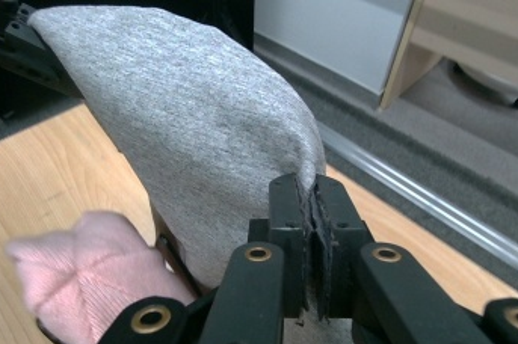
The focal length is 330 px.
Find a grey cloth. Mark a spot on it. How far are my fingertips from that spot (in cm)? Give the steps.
Where the fingertips would meet: pixel (301, 200), depth ≈ 11.2 cm
Grey cloth: pixel (204, 116), depth ≈ 11.1 cm
Forward = object depth − fingertip depth = 11.1 − 11.2 = -0.1 cm
Right of the fingertips ≈ -3.3 cm
Down from the fingertips ≈ -2.8 cm
Straight-line distance = √(forward² + right² + down²) = √((-0.1)² + (-3.3)² + (-2.8)²) = 4.3 cm
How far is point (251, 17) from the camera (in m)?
1.344
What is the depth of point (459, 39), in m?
1.099
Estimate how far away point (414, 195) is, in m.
1.157
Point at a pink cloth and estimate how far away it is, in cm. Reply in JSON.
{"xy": [91, 267], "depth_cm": 14.5}
